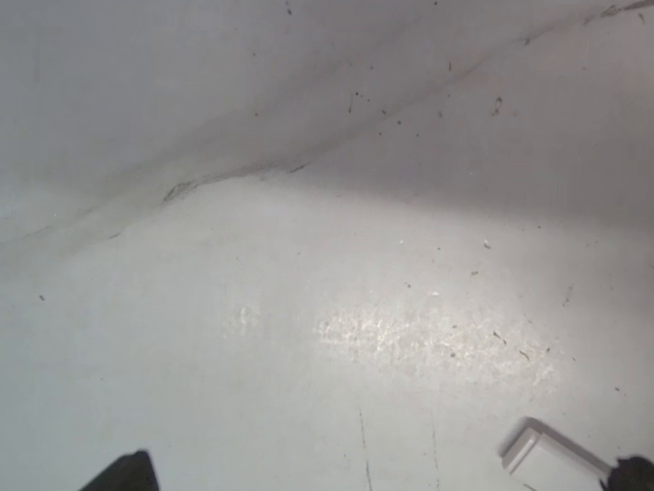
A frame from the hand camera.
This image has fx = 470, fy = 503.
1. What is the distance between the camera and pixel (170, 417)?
around 7.5in
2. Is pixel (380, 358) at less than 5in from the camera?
no
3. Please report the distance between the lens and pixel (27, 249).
around 7.0in
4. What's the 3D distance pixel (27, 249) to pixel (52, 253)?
around 0.3in
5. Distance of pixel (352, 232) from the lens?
around 6.5in
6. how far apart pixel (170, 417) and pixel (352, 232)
around 3.8in
